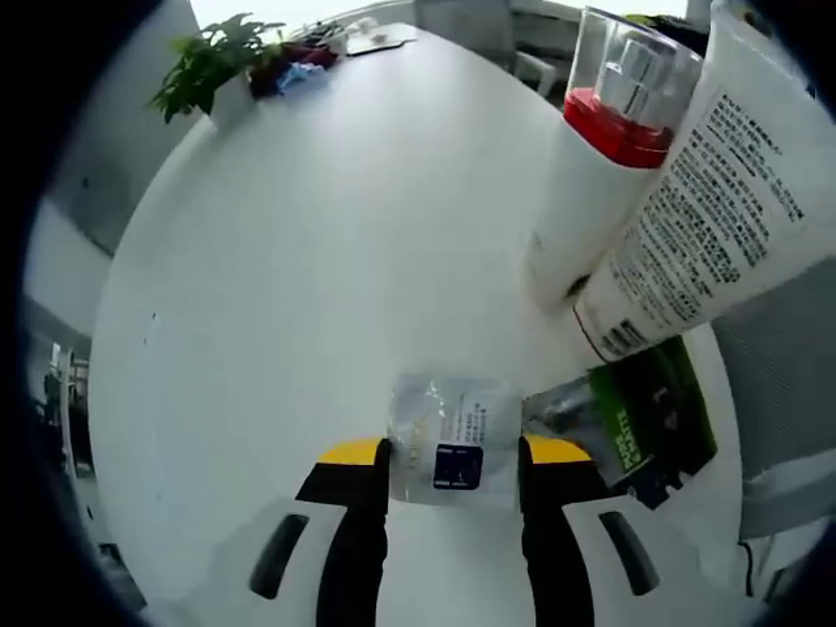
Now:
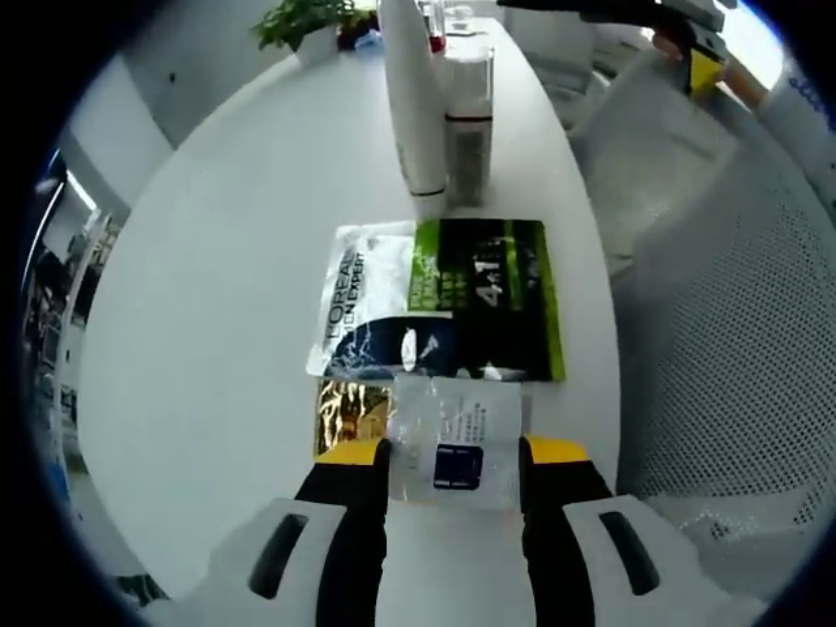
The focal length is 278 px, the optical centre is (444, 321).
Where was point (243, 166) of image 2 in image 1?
[216, 303]
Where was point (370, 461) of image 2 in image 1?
on the gripper
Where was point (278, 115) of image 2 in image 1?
[225, 204]
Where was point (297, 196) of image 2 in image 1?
[367, 365]
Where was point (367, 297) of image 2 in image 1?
hidden
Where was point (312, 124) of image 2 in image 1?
[293, 214]
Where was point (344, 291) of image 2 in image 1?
hidden
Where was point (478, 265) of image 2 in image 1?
[655, 398]
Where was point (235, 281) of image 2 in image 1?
hidden
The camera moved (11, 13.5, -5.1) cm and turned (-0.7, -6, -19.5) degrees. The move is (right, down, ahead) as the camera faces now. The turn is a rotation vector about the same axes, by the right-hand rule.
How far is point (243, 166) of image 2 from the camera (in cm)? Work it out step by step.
Same point in image 1: (216, 303)
Lens distortion: too large to triangulate
Depth by eye ≈ 27.5 cm
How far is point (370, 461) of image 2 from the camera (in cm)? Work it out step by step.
Same point in image 1: it moves with the camera, so can't triangulate
Depth by eye ≈ 8.6 cm
